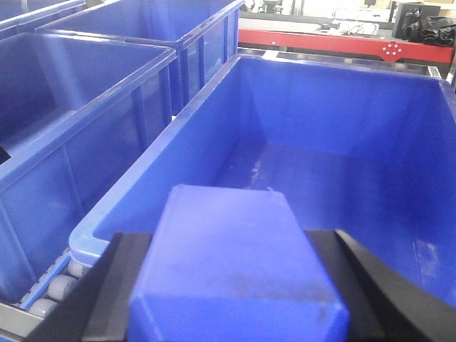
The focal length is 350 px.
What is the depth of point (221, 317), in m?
0.07
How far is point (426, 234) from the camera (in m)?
0.46
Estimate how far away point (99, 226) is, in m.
0.30
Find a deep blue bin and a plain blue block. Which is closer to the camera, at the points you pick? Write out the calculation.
Deep blue bin: pixel (355, 142), depth ≈ 64.2 cm
Plain blue block: pixel (233, 272), depth ≈ 7.2 cm
Depths: 7.2 < 64.2
Closer: plain blue block
